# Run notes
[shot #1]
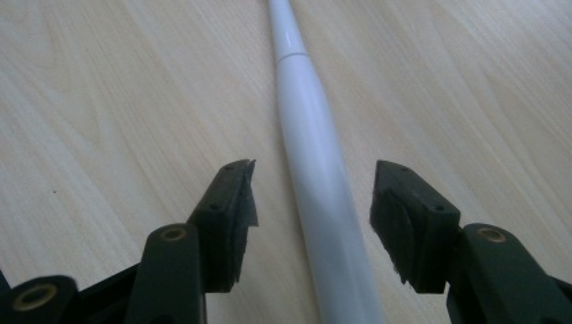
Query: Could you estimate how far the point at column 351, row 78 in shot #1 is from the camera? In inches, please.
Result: Approximately 6 inches
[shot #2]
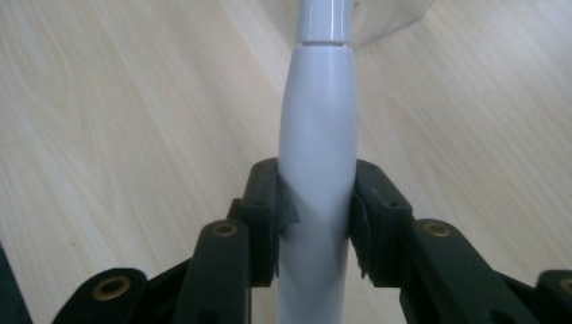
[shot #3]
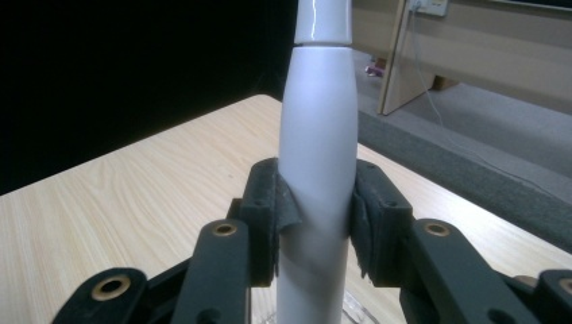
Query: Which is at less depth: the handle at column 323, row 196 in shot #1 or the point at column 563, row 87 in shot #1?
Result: The handle at column 323, row 196 in shot #1
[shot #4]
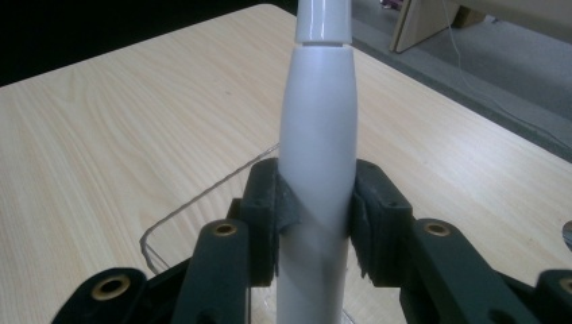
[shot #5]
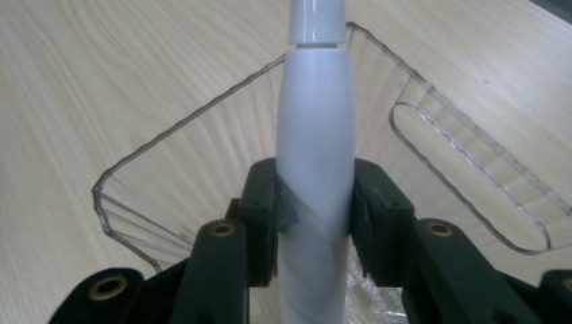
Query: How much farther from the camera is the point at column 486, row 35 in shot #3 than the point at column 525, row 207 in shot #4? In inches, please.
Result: 43 inches
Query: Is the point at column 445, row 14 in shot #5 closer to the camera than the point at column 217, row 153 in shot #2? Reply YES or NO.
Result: NO
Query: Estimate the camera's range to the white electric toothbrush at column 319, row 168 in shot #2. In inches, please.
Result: Approximately 3 inches
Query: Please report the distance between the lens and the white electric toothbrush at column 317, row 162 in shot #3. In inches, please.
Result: Approximately 3 inches
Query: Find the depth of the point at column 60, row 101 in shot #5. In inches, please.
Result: Approximately 9 inches
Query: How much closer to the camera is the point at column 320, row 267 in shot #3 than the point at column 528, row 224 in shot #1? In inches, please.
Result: 2 inches
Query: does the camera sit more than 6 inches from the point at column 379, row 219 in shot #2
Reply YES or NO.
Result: NO
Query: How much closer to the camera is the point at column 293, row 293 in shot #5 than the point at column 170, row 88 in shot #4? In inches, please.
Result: 11 inches
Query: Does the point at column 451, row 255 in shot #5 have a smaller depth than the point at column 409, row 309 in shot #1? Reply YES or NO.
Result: YES
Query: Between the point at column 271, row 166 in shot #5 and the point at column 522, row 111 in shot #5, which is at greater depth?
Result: The point at column 522, row 111 in shot #5
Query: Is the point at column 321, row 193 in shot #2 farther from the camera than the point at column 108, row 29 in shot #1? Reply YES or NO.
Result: NO
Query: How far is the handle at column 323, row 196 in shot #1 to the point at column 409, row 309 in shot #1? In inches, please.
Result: Approximately 3 inches
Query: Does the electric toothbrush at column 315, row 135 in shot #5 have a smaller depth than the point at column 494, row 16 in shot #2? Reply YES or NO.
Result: YES
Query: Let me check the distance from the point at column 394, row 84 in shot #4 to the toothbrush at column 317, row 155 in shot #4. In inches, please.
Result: Approximately 13 inches
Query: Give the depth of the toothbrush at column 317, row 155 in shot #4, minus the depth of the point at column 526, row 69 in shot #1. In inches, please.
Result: -3 inches
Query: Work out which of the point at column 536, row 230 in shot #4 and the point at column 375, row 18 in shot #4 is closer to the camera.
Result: The point at column 536, row 230 in shot #4
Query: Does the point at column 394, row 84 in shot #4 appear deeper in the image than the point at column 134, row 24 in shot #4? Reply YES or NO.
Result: NO
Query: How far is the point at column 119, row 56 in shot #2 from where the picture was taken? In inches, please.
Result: Approximately 8 inches
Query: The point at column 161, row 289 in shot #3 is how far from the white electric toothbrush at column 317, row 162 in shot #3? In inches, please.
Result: Approximately 2 inches
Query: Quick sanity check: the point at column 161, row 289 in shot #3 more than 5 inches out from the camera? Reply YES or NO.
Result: NO
